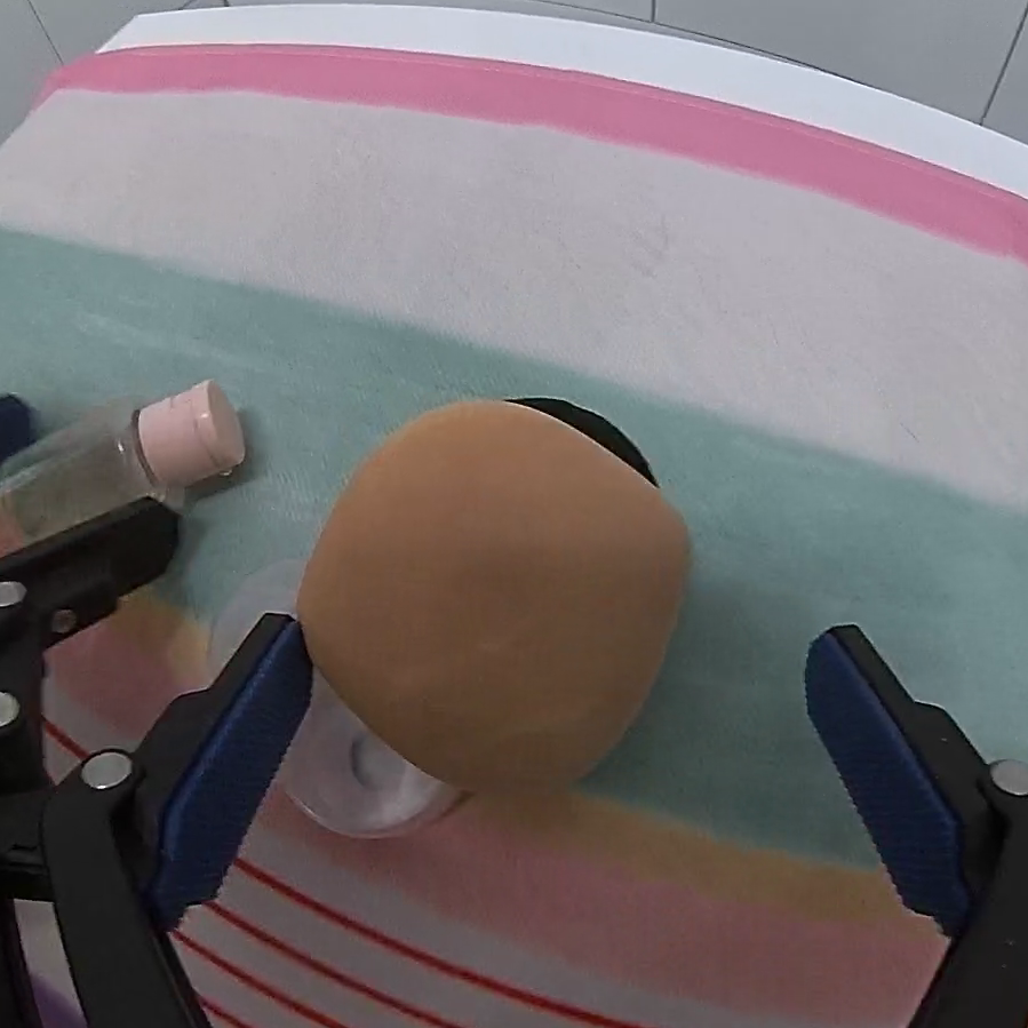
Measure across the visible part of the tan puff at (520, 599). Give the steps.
Real span ≈ 5.7 cm
Opposite edges: (334, 506), (659, 669)
Apparent span = sqrt((659 - 334)^2 + (669 - 506)^2) = 364 px
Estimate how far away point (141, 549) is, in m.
0.12
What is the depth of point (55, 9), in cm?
77.8
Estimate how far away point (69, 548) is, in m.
0.11
